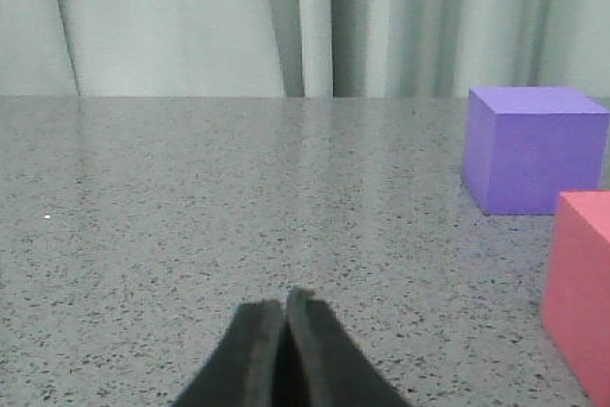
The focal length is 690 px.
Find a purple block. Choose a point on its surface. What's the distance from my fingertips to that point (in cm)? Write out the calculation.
Where the fingertips would meet: pixel (278, 385), depth ≈ 11.6 cm
Purple block: pixel (536, 140), depth ≈ 37.5 cm
Forward = object depth − fingertip depth = 37.5 − 11.6 = 25.9 cm
Right of the fingertips ≈ 13.9 cm
Down from the fingertips ≈ -6.0 cm
Total distance = √(forward² + right² + down²) = √(25.9² + 13.9² + (-6.0)²) = 30.0 cm
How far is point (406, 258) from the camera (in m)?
0.344
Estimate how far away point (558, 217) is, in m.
0.272
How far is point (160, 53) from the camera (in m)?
0.638
